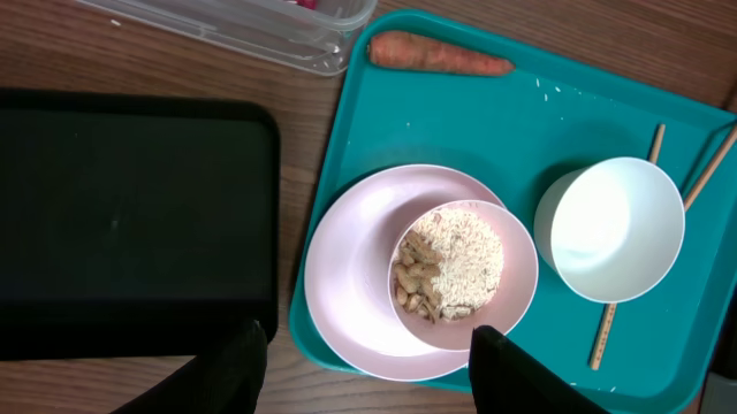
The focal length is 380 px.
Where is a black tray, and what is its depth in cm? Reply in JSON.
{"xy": [139, 176], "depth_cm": 29.0}
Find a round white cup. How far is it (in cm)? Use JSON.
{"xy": [610, 214], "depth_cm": 33.9}
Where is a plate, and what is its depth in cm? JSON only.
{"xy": [364, 222], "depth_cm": 30.7}
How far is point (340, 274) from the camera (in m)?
0.31
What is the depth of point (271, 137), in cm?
29.9
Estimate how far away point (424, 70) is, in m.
0.30
